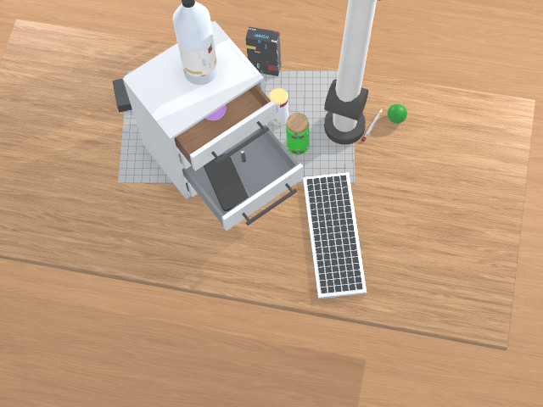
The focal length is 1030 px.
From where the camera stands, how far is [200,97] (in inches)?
102.45

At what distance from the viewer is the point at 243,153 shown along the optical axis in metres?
2.821

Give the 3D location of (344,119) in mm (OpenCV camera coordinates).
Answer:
(204, -232, 2858)

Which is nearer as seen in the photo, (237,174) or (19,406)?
(237,174)

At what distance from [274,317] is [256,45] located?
3.506 feet

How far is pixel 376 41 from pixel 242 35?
52.5 cm

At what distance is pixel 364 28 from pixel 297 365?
4.481ft

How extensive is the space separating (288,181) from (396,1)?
1.601 metres

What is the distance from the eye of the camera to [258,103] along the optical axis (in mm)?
2689

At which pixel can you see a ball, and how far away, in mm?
[397, 114], 2920 mm

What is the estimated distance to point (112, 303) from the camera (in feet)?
11.838

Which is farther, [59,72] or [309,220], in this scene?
[59,72]

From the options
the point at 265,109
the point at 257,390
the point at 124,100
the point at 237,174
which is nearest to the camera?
the point at 265,109

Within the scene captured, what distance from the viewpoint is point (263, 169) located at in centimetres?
280.6

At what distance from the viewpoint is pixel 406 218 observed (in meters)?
2.845

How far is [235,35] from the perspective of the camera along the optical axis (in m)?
4.049

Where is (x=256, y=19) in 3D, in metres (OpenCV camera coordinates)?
(-0.059, -0.726, 4.075)

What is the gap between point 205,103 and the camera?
2.596 meters

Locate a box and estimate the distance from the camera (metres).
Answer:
[264,50], 2.929 metres
